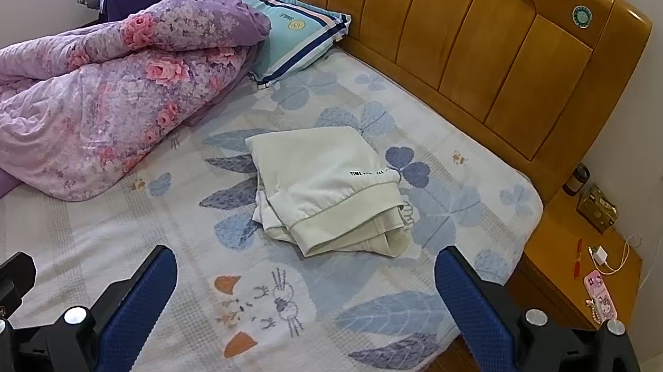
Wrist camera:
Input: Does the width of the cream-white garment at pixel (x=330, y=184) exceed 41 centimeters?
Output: no
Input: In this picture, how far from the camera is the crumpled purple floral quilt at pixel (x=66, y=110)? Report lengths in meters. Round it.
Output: 0.71 meters
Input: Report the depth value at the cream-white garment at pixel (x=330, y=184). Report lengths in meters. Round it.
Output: 0.67 meters
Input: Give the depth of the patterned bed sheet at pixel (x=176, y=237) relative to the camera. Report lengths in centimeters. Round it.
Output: 64 centimeters
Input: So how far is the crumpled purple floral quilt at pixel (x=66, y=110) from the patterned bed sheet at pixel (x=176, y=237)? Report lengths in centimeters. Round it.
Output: 49 centimeters
